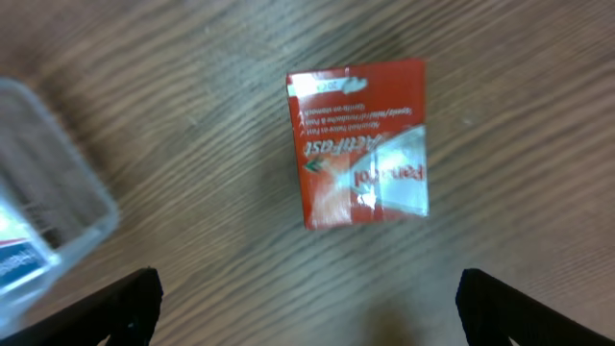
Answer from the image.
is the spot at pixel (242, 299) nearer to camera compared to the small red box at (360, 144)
No
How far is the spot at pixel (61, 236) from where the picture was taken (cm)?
16.4 cm
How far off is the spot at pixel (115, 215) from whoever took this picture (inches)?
8.5 in
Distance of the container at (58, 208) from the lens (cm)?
17.2 cm
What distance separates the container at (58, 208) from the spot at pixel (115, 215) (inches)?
1.8 in
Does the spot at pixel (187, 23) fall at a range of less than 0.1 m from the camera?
No
